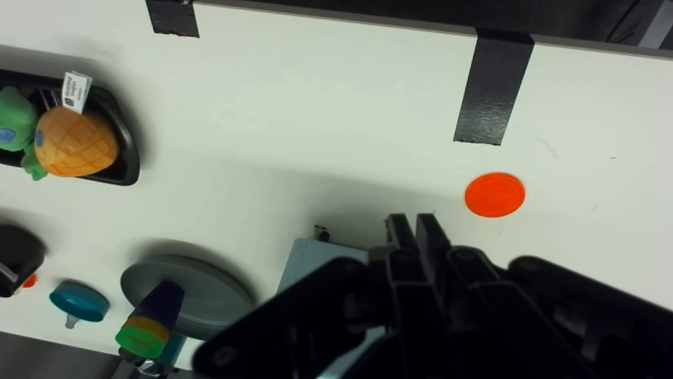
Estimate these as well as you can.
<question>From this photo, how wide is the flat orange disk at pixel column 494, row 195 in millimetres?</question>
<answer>Approx. 68 mm.</answer>
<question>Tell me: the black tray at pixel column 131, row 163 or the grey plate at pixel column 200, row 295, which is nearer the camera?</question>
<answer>The black tray.</answer>
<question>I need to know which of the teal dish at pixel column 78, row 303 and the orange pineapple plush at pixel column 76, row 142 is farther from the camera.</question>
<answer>The teal dish.</answer>
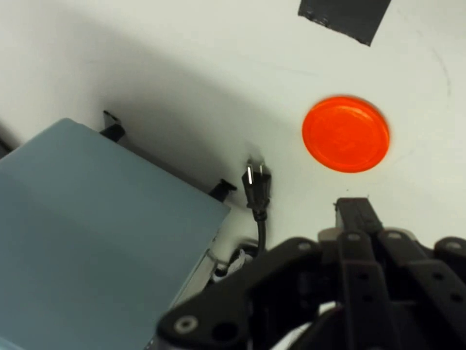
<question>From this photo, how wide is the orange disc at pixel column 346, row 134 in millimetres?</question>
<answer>Approx. 67 mm.</answer>
